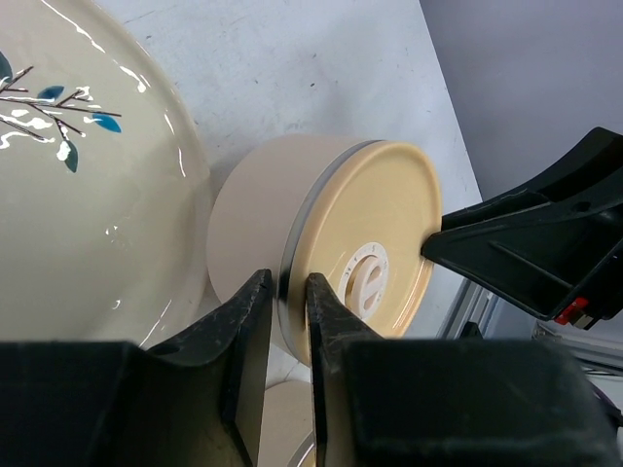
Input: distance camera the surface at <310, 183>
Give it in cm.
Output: 14.8
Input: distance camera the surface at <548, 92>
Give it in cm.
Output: 42.0
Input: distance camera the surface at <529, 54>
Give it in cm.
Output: 40.3
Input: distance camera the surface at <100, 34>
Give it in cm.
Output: 17.0
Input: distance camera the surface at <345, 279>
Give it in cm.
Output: 16.6
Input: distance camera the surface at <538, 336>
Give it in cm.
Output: 67.7
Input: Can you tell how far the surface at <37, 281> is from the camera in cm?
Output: 15.8
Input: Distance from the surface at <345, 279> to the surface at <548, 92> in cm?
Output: 40.2
